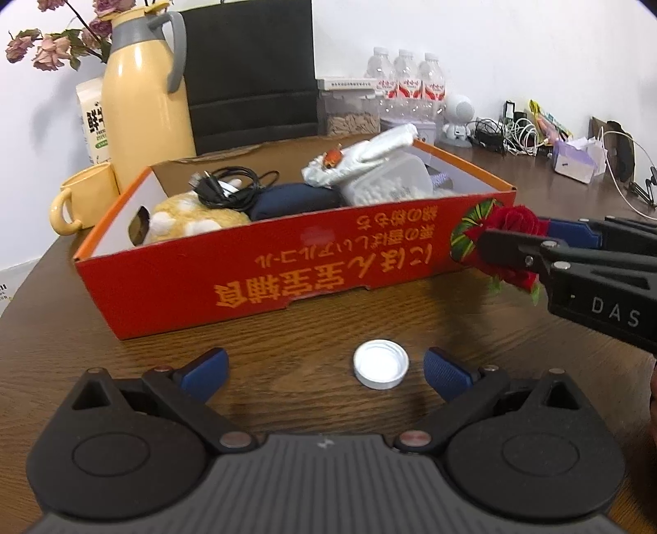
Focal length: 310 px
How far would I have to move to get from the white glove at (369, 154) to the box at (263, 279) in a straight line, in centimeters? -> Around 11.7cm, point to point.
What's the range from the camera to the yellow plush toy at (193, 216), in centimeters? -> Maybe 22.7cm.
Say whether the yellow thermos jug at (143, 103) sits closer to the lens than the white bottle cap at (380, 364) does. (yes/no) -> no
What's the distance to the brown wooden tabletop at (123, 370) from the camera position, in centimeters? -> About 16.6cm.
distance camera the white glove at (369, 154)
Give it in centimeters. -> Roughly 21.1cm from the viewpoint.
